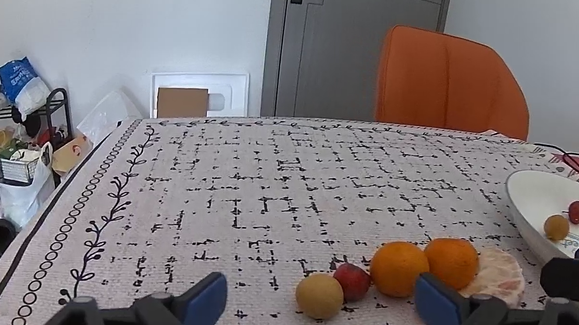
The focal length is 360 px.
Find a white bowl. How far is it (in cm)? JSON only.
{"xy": [538, 196], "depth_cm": 34.5}
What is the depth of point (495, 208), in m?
0.344
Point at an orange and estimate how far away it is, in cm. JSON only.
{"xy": [397, 265], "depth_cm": 21.1}
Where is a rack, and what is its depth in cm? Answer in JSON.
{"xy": [58, 97], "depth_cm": 133.5}
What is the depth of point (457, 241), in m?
0.230
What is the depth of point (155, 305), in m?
0.087
